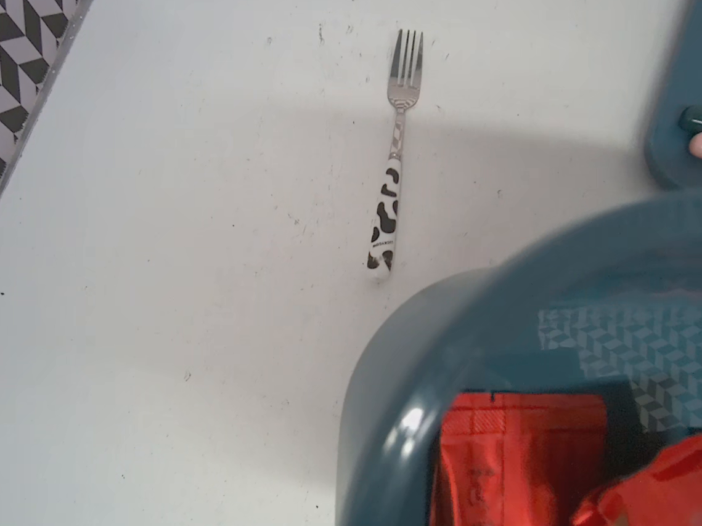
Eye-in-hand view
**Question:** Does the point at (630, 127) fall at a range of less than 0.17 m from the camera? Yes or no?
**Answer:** No

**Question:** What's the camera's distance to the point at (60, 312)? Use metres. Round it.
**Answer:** 0.29 m

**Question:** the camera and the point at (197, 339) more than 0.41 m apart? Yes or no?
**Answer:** No

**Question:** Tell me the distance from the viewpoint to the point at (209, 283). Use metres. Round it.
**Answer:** 0.29 m

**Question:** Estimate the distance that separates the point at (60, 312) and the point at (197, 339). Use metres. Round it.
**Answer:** 0.11 m

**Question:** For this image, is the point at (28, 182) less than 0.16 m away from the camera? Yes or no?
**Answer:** No

